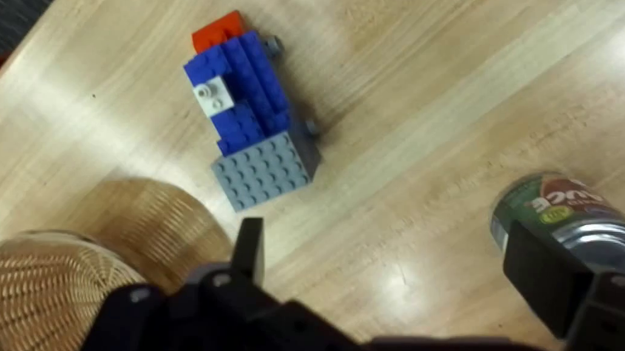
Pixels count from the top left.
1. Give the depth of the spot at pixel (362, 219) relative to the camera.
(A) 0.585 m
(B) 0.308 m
(B)
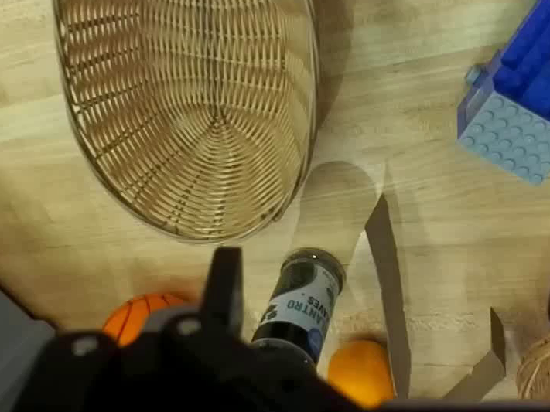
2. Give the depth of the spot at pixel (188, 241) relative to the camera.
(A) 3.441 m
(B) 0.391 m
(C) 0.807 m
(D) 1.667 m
(B)
